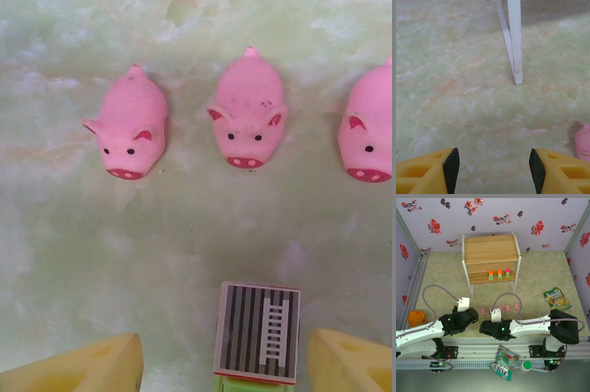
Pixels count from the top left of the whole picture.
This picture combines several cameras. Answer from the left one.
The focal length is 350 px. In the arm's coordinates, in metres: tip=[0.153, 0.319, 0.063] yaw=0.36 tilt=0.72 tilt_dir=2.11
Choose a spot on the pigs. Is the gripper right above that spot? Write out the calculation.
Pigs: at (247, 109)
Spot straight below the gripper: (233, 343)
Offset right in the picture ~ 0.008 m
Offset up in the picture ~ 0.089 m
Picture right, in the arm's axes = (cos(yaw), sin(yaw)) = (cos(0.36), sin(0.36)) = (0.936, 0.352)
Picture up, in the arm's axes = (-sin(yaw), cos(yaw)) = (-0.352, 0.936)
Move = offset right * picture right + offset up * picture up = 0.008 * (0.936, 0.352) + 0.089 * (-0.352, 0.936) = (-0.024, 0.086) m
New position = tip + move = (0.153, 0.319) + (-0.024, 0.086) = (0.129, 0.405) m
Length of the move = sqrt((-0.024)**2 + 0.086**2) = 0.089 m
Lined up (within 0.02 m)? 0.089 >= 0.02, so no
